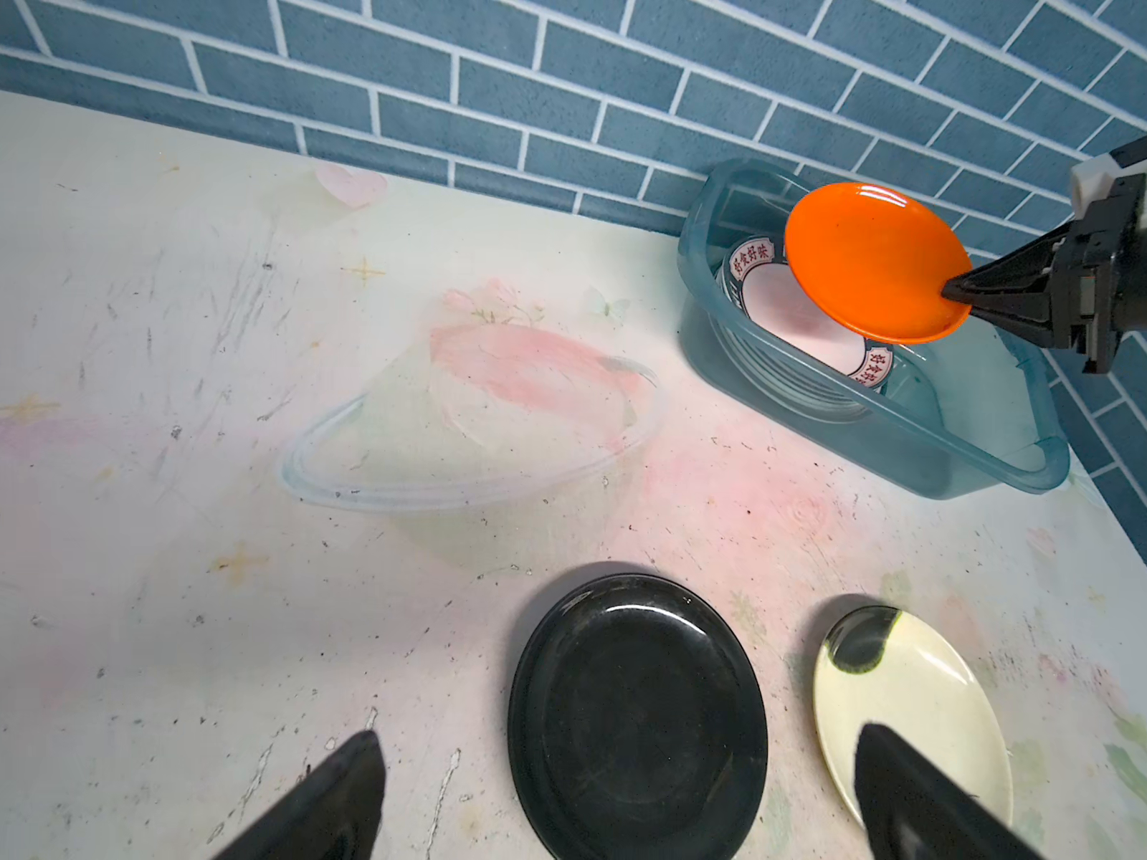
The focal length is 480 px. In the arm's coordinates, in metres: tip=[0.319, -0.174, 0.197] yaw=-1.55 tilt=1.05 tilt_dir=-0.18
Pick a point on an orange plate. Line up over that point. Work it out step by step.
Orange plate: at (872, 252)
Going straight down, the gripper lands at: (487, 776)
Offset right in the image ≈ 0.241 m
Offset up in the image ≈ 0.332 m
Image right, in the arm's axes = (cos(yaw), sin(yaw)) = (cos(-1.55), sin(-1.55)) = (0.021, -1.000)
Image up, in the arm's axes = (-sin(yaw), cos(yaw)) = (1.000, 0.021)
Move = offset right · image right + offset up · image up = 0.241 · (0.021, -1.000) + 0.332 · (1.000, 0.021) = (0.337, -0.234) m
New position = tip + move = (0.319, -0.174) + (0.337, -0.234) = (0.656, -0.408) m
Distance to move = √(0.337² + (-0.234)²) = 0.410 m
Lined up before the move (within 0.02 m)? 0.410 ≥ 0.02, so no
